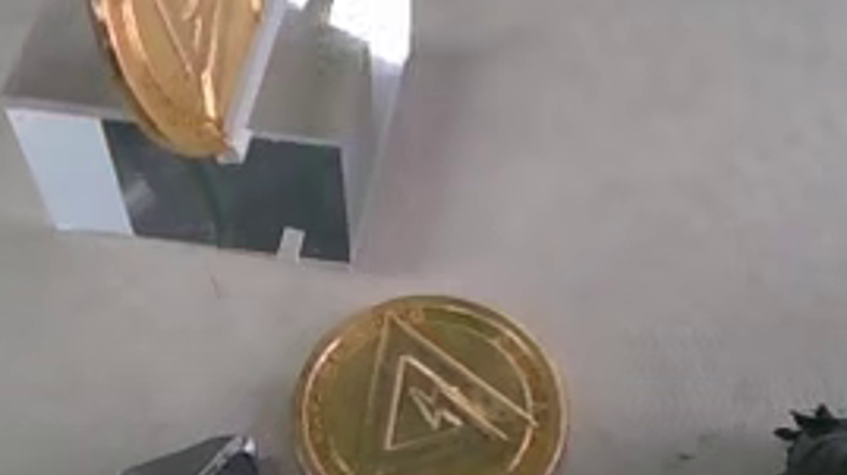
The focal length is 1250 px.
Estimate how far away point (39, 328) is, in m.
0.114
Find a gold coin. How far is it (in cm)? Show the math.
Location: (429, 407)
Opposite edges: (297, 419), (565, 419)
Size in pixels = 565 − 297 = 268 px
Real size ≈ 2.3 cm
Distance = focal length × real size ÷ size in pixels = 1250 × 2.3 ÷ 268 = 10.7 cm
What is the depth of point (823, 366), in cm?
10.9
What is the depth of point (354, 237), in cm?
11.6
